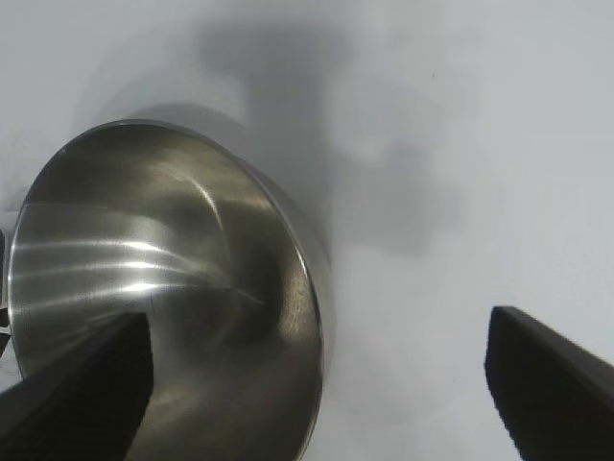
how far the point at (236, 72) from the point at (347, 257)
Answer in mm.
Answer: about 134 millimeters
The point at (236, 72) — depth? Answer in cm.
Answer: about 30.6 centimeters
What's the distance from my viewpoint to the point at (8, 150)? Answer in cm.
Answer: about 37.1 centimeters
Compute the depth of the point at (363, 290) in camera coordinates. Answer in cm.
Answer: about 27.5 centimeters
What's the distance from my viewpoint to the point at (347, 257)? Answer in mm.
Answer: about 279 millimeters
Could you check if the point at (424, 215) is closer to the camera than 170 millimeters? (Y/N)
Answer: N
